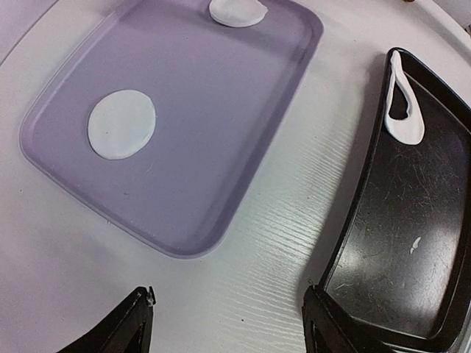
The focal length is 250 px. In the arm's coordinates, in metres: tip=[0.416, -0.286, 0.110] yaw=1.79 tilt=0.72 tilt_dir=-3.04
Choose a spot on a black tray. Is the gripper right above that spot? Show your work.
Black tray: at (406, 294)
Spot straight below the gripper: (214, 271)
Error right in the picture ≈ 0.204 m
Error up in the picture ≈ -0.046 m
Picture right, in the arm's axes = (cos(yaw), sin(yaw)) = (cos(1.79), sin(1.79)) = (-0.217, 0.976)
Picture up, in the arm's axes = (-sin(yaw), cos(yaw)) = (-0.976, -0.217)
Move = error right · picture right + error up · picture up = 0.204 · (-0.217, 0.976) + (-0.046) · (-0.976, -0.217) = (0.001, 0.209) m
New position = tip + move = (0.416, -0.286) + (0.001, 0.209) = (0.417, -0.077) m
Length of the move = √(0.001² + 0.209²) = 0.209 m
Lined up (within 0.02 m)? 0.209 ≥ 0.02, so no
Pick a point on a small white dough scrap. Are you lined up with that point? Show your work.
Small white dough scrap: at (121, 121)
Spot straight below the gripper: (214, 271)
Error right in the picture ≈ -0.086 m
Error up in the picture ≈ 0.124 m
Picture right, in the arm's axes = (cos(yaw), sin(yaw)) = (cos(1.79), sin(1.79)) = (-0.217, 0.976)
Picture up, in the arm's axes = (-sin(yaw), cos(yaw)) = (-0.976, -0.217)
Move = error right · picture right + error up · picture up = -0.086 · (-0.217, 0.976) + 0.124 · (-0.976, -0.217) = (-0.102, -0.111) m
New position = tip + move = (0.416, -0.286) + (-0.102, -0.111) = (0.314, -0.397) m
Length of the move = √((-0.102)² + (-0.111)²) = 0.151 m
Lined up (within 0.02 m)? 0.151 ≥ 0.02, so no
